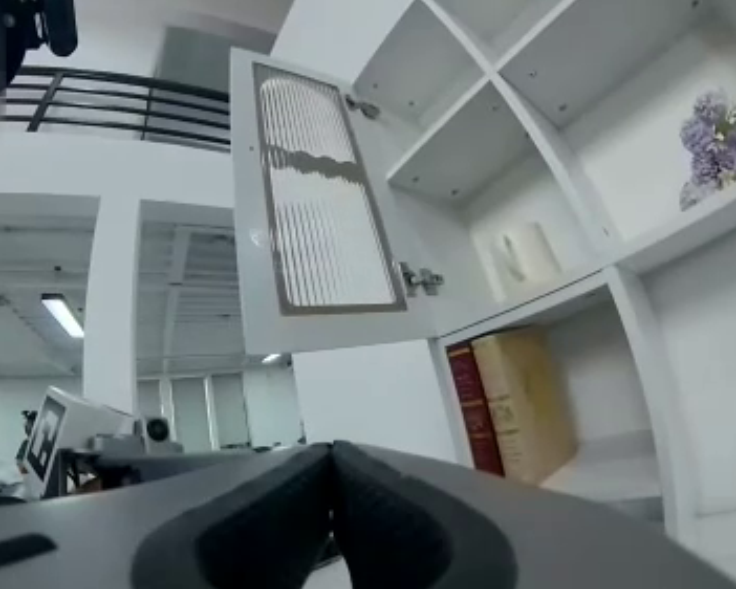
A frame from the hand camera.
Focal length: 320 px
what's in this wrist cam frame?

A gripper's dark fingers point toward a white shelving unit with an open glass-paned door, holding a white mug, books and purple flowers, with an office-like space behind.

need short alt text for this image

Gripper view looking up at a white cabinet with one door open.

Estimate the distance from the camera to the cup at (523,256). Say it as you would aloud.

Forty-one centimetres

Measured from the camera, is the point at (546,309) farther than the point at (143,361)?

No

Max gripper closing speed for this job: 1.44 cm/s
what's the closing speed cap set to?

1.44 cm/s

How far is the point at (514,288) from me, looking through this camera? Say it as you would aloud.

Forty-two centimetres

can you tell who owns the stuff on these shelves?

Can't tell from the photo.

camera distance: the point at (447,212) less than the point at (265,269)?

No

